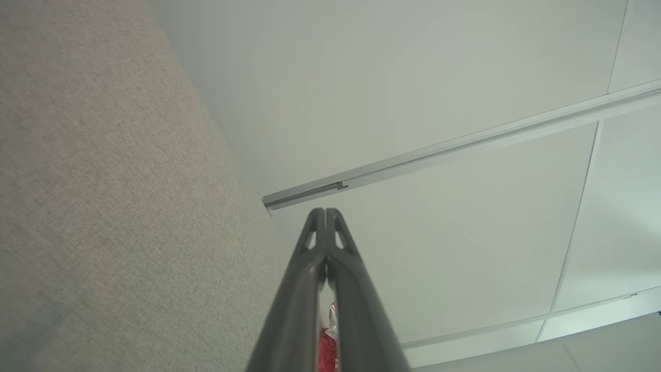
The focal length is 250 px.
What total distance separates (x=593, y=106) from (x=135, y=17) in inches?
34.71

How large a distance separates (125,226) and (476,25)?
0.67 m

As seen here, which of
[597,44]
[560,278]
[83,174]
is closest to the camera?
[83,174]

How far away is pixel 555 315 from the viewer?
0.99m

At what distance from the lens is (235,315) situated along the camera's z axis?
248 mm

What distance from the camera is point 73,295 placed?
0.420 ft

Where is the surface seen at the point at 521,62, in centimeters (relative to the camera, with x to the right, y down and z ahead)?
(42.5, -26.3, 54.8)

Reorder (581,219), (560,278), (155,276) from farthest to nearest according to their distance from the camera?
(560,278) > (581,219) > (155,276)

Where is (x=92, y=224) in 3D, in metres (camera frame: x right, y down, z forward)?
(-0.141, 0.026, 0.146)

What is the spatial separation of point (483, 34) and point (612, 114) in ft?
1.28

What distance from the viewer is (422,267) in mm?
918

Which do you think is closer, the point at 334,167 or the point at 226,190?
the point at 226,190

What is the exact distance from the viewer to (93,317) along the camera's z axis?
0.13 meters

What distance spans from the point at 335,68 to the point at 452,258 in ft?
2.39

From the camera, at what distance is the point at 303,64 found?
590 millimetres

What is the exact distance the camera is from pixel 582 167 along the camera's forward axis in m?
0.67

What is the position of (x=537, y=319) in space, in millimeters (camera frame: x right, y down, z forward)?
(854, 570, 1008)

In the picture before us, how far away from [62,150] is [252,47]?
0.52 meters

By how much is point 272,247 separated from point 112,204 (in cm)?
22.8

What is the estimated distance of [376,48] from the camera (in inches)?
22.34

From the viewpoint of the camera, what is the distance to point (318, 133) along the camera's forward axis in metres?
0.68

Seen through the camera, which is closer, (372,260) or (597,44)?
(597,44)

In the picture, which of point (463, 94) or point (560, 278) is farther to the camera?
point (560, 278)
